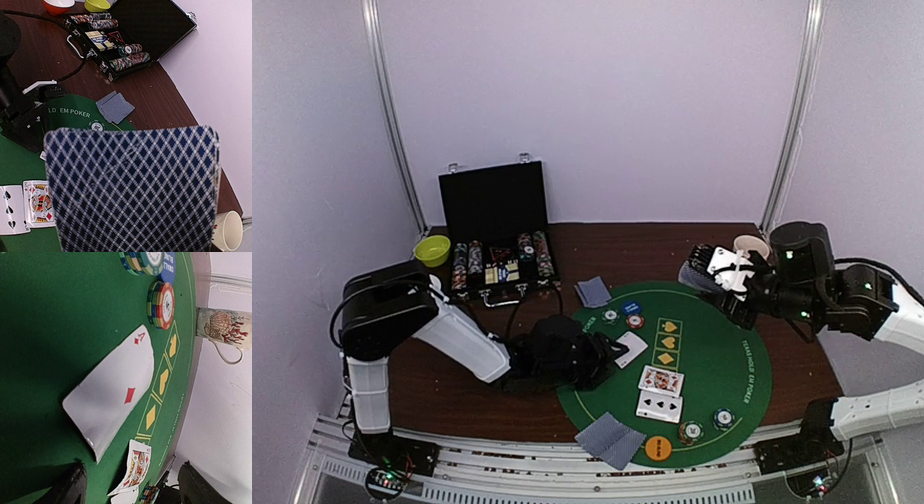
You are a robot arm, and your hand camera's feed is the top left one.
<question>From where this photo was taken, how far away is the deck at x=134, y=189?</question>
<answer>The deck at x=134, y=189 sits about 0.051 meters away.</answer>
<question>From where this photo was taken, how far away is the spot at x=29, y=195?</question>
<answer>The spot at x=29, y=195 sits about 0.266 meters away.</answer>
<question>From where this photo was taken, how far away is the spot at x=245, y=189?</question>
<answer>The spot at x=245, y=189 sits about 0.537 meters away.</answer>
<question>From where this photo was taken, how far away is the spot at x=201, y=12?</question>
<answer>The spot at x=201, y=12 sits about 0.503 meters away.</answer>
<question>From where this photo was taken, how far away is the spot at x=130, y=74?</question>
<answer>The spot at x=130, y=74 sits about 0.556 meters away.</answer>
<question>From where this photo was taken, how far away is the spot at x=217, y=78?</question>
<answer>The spot at x=217, y=78 sits about 0.539 meters away.</answer>
